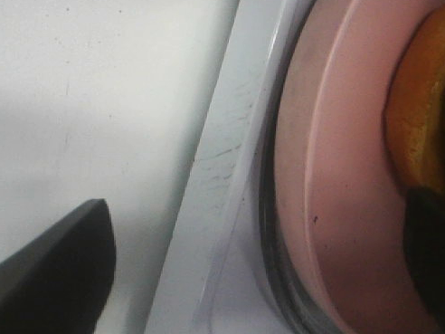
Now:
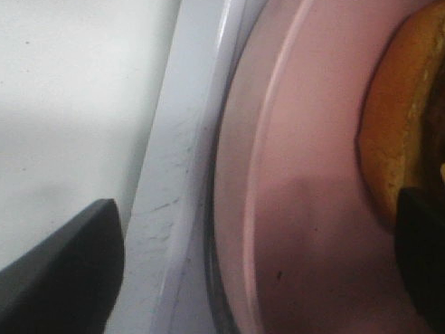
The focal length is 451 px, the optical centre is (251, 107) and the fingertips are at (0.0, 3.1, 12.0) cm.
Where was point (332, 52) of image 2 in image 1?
[369, 35]
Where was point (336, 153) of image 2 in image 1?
[367, 122]
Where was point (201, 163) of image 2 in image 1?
[259, 117]
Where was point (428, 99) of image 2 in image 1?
out of view
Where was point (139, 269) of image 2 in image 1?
[203, 203]
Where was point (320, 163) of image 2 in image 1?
[354, 130]
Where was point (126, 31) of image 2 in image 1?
[195, 9]
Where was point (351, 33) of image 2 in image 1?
[385, 21]
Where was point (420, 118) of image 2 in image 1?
[441, 94]
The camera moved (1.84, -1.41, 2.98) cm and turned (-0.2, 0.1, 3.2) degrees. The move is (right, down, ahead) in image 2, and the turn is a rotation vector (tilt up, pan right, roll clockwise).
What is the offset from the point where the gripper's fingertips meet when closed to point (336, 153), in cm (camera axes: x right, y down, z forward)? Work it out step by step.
In image 1: (367, 122)
Lens distortion: small
Corrected for the turn = (367, 122) rotated by (0.2, -0.1, -3.2) degrees = (367, 114)
Parallax in y = 114 − 153 = -39 px
Pixels from centre = 114 − 107 = 7 px
Depth = (focal length × move down − pixels from centre × move ahead) / parallax = (451 × (-1.41) − 7 × 2.98) / (-39) = (-635.91 − 20.86) / (-39) = -656.77 / (-39) = 16.8 cm
Right of the camera = (x − centre x) × depth / focal length = (336 − 251) × 16.8 / 451 = 3.2 cm
Down from the camera = (y − centre y) × depth / focal length = (153 − 107) × 16.8 / 451 = 1.7 cm
From the fingertips = (right, down, depth) − fingertips = (3.2, 1.7, 16.8) − (0.0, 3.1, 12.0) = (3.2, -1.4, 4.8) cm
If I closed now, would that point be between the fingertips? no
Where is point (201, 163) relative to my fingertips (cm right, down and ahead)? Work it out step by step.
In image 1: (259, 117)
Lens distortion: small
Corrected for the turn = (259, 117) rotated by (0.2, -0.1, -3.2) degrees = (259, 115)
Parallax in x = 259 − 201 = 58 px
Pixels from centre = 259 − 251 = 8 px
Depth = (focal length × move right − pixels from centre × move ahead) / parallax = (451 × 1.84 − 8 × 2.98) / 58 = (829.84 − 23.84) / 58 = 806 / 58 = 13.9 cm
Right of the camera = (x − centre x) × depth / focal length = (201 − 251) × 13.9 / 451 = -1.5 cm
Down from the camera = (y − centre y) × depth / focal length = (163 − 107) × 13.9 / 451 = 1.7 cm
From the fingertips = (right, down, depth) − fingertips = (-1.5, 1.7, 13.9) − (0.0, 3.1, 12.0) = (-1.5, -1.4, 1.9) cm
If I closed now, would that point be between the fingertips? no
